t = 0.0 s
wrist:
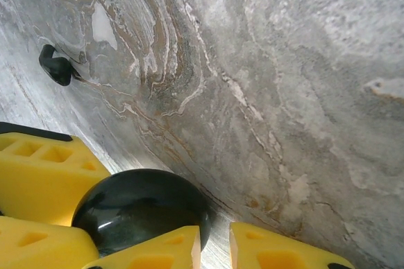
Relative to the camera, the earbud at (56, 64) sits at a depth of 15.0 centimetres.
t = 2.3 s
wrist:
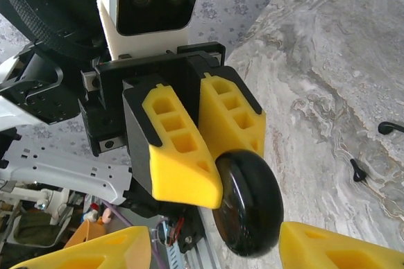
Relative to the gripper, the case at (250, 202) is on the right.
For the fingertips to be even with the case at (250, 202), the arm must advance 0.9 centimetres.
